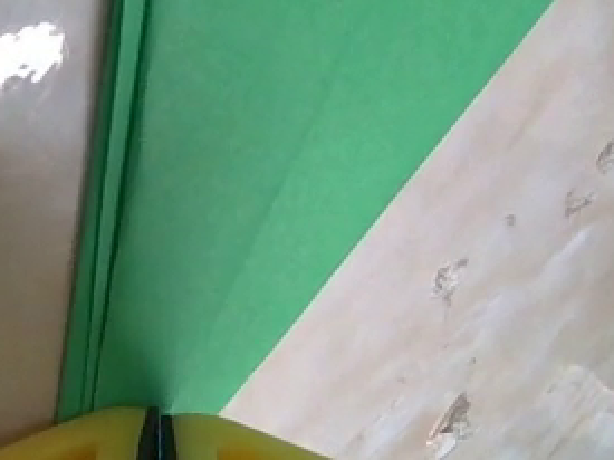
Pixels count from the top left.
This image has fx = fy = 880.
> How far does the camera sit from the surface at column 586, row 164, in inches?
approx. 6.3 inches
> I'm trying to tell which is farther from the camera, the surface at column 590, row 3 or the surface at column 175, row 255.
the surface at column 590, row 3
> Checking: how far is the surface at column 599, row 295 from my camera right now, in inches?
approx. 7.8 inches
